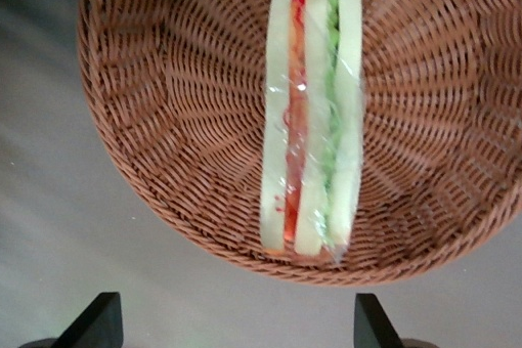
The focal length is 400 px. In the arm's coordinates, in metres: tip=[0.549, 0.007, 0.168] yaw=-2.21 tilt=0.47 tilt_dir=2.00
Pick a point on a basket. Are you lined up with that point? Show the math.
Basket: pixel (476, 30)
Where the gripper would land: (264, 234)
Error right in the image ~ 0.099 m
Error up in the image ~ 0.076 m
Image right, in the arm's axes = (cos(yaw), sin(yaw)) = (cos(-2.21), sin(-2.21)) = (-0.597, -0.803)
Image up, in the arm's axes = (-sin(yaw), cos(yaw)) = (0.803, -0.597)
Move = error right * image right + error up * image up = 0.099 * (-0.597, -0.803) + 0.076 * (0.803, -0.597) = (0.002, -0.125) m
New position = tip + move = (0.549, 0.007) + (0.002, -0.125) = (0.551, -0.118) m
Distance to move = sqrt(0.002**2 + (-0.125)**2) = 0.125 m
Lined up (within 0.02 m)? 0.125 >= 0.02, so no
